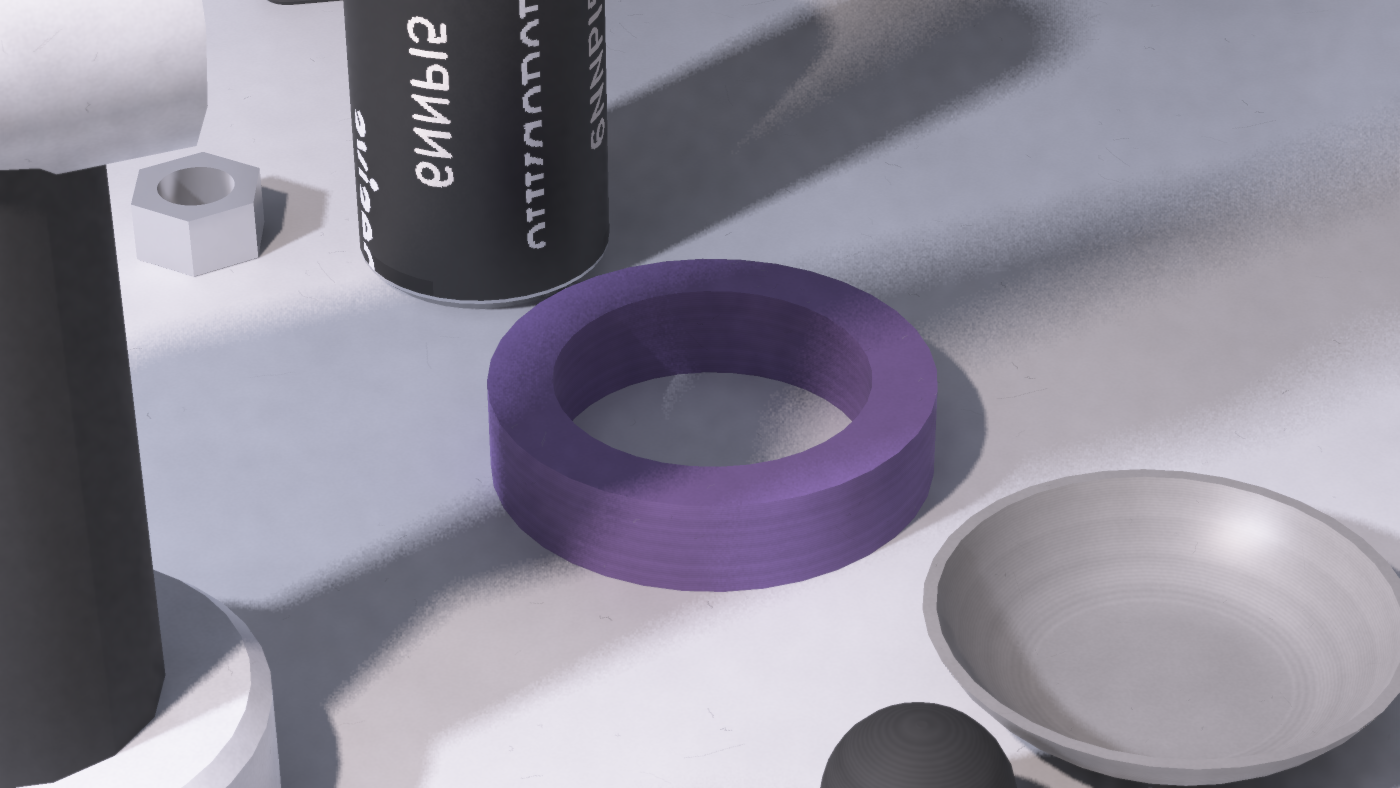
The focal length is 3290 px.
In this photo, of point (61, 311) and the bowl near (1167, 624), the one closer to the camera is point (61, 311).
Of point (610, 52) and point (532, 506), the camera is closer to point (532, 506).
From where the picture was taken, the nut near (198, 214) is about 0.857 meters away.
